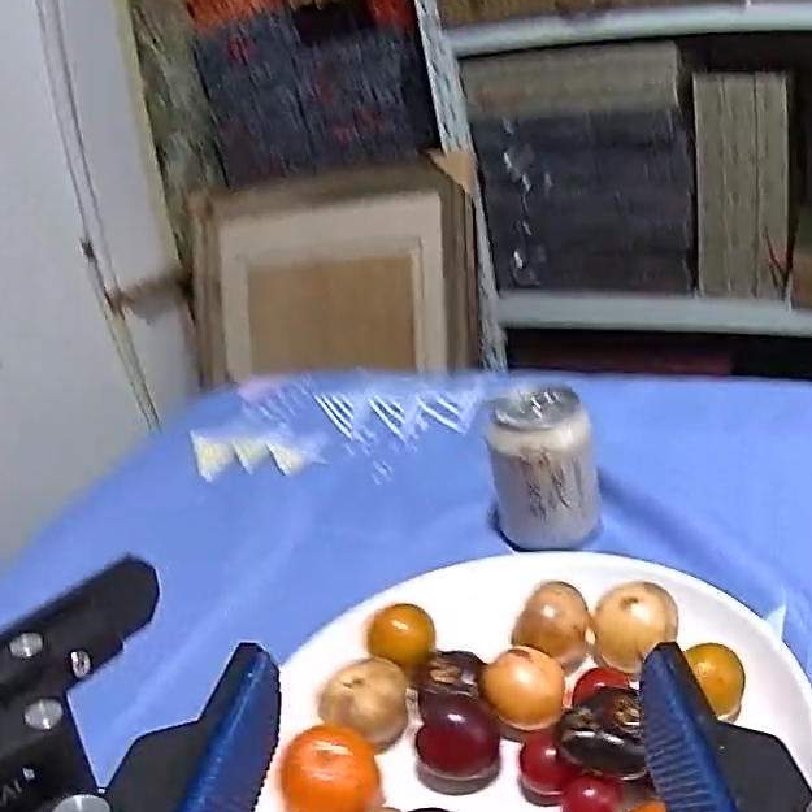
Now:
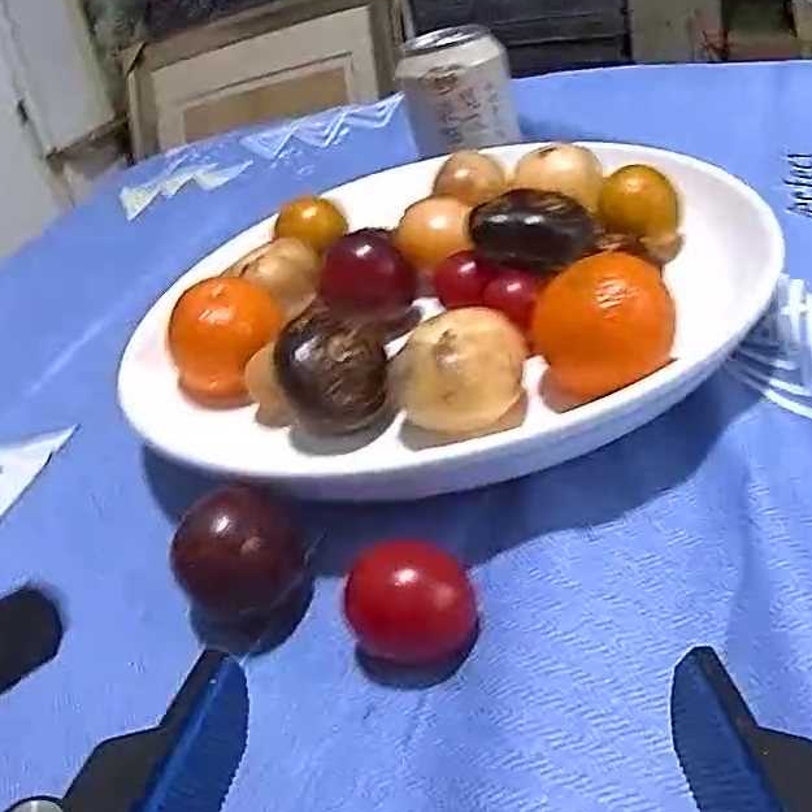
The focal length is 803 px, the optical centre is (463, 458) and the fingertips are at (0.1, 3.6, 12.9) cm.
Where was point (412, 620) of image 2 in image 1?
out of view
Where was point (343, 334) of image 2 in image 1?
out of view
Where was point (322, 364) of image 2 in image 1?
out of view
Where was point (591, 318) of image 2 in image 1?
out of view
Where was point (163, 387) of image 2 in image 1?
[273, 811]
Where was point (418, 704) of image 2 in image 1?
out of view
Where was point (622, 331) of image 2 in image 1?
out of view
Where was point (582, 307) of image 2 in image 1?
out of view
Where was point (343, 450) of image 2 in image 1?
out of view
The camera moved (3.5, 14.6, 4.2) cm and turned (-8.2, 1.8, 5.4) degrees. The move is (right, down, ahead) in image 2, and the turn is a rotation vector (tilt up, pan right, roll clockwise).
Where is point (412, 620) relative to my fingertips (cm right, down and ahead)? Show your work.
Match in image 1: out of view, so can't triangulate
Estimated depth ≈ 18.7 cm
Right of the camera = (x − centre x) × depth / focal length = (412 − 463) × 18.7 / 803 = -1.2 cm
Down from the camera = (y − centre y) × depth / focal length = (620 − 458) × 18.7 / 803 = 3.8 cm
Offset = (right, down, depth) − fingertips = (-1.2, 3.8, 18.7) − (0.1, 3.6, 12.9) = (-1.3, 0.2, 5.8) cm
Is that point where the fingertips would close? no
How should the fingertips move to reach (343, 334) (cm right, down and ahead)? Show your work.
Match in image 1: out of view, so can't triangulate
Estimated depth ≈ 25.7 cm
Right of the camera = (x − centre x) × depth / focal length = (343 − 463) × 25.7 / 803 = -3.8 cm
Down from the camera = (y − centre y) × depth / focal length = (334 − 458) × 25.7 / 803 = -4.0 cm
Offset = (right, down, depth) − fingertips = (-3.8, -4.0, 25.7) − (0.1, 3.6, 12.9) = (-3.9, -7.6, 12.8) cm
Is that point where the fingertips would close? no
